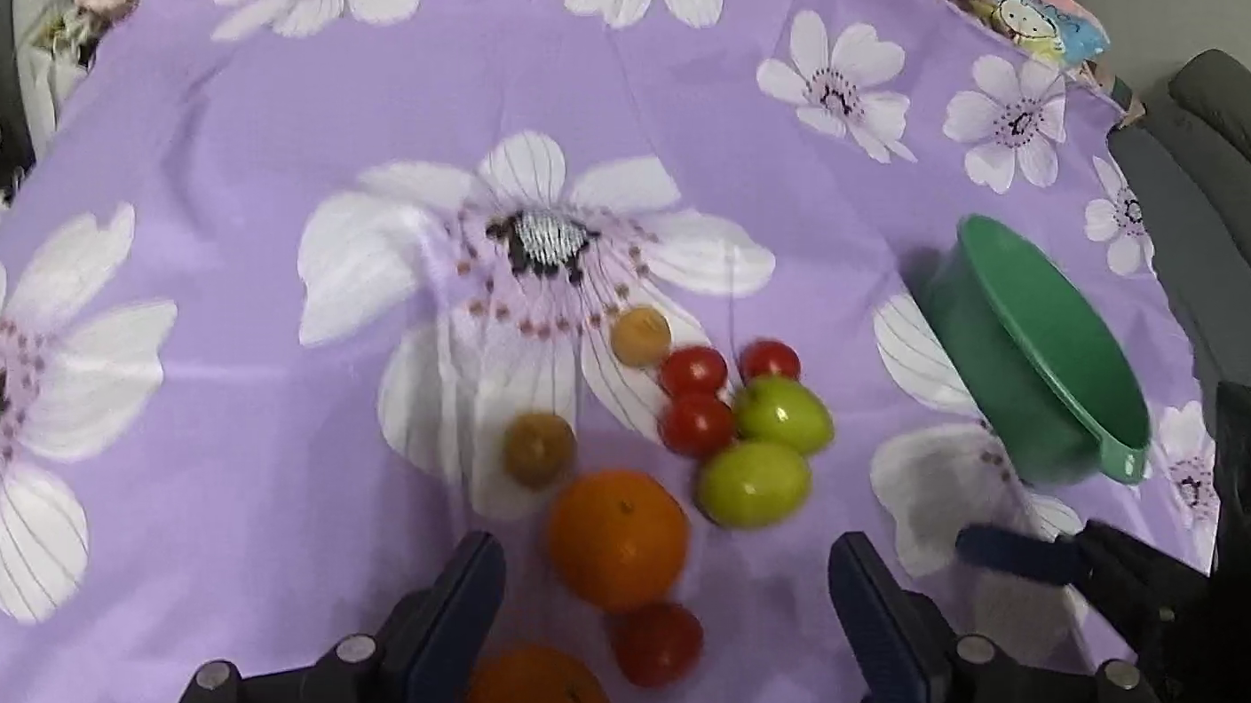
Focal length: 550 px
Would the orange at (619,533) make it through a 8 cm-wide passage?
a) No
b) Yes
b
